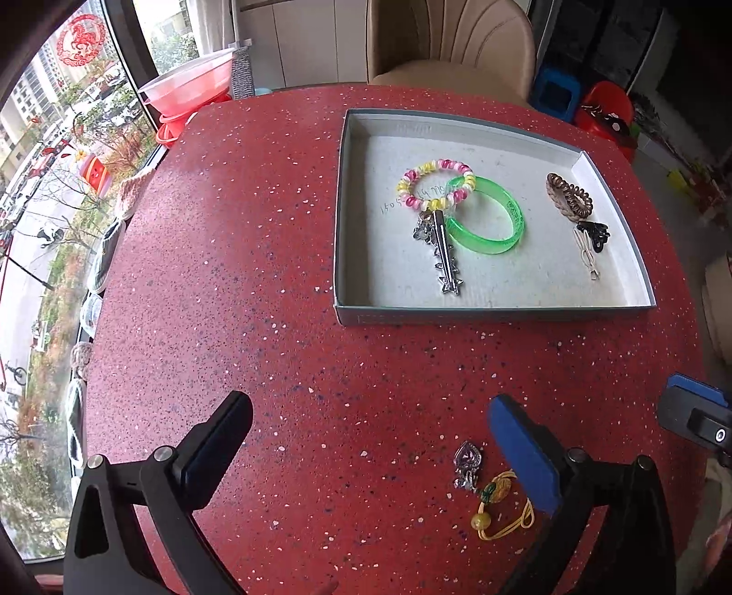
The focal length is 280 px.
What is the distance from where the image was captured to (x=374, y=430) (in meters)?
0.159

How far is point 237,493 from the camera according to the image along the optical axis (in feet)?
0.461

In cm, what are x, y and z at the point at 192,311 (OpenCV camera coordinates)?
(-13.2, -0.1, 18.2)

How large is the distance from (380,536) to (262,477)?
0.082 metres

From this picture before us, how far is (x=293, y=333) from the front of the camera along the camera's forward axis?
17.9cm

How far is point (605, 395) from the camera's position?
0.164 meters

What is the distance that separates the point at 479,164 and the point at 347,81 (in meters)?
1.397

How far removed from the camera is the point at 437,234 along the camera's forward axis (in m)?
0.189

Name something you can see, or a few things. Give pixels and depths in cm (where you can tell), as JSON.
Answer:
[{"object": "grey tray", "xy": [494, 315], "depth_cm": 16.0}, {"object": "pink basin", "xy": [188, 91]}, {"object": "tan chair", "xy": [450, 40]}, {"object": "brown spiral hair tie", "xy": [567, 199]}, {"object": "beige bunny clip", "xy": [587, 255], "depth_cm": 20.3}, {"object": "silver hair clip", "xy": [443, 255], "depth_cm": 18.7}]

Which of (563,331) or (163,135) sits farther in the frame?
(163,135)

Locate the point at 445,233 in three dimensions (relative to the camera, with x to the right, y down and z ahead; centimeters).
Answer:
(5.4, -5.6, 18.9)

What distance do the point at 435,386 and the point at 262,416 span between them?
110 mm

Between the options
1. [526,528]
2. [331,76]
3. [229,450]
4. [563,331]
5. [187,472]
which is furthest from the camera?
[331,76]

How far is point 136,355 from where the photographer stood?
167mm

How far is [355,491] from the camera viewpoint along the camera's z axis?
0.146m

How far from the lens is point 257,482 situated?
145 mm

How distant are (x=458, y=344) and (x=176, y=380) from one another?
0.652 ft

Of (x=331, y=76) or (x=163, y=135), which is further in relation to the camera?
(x=331, y=76)
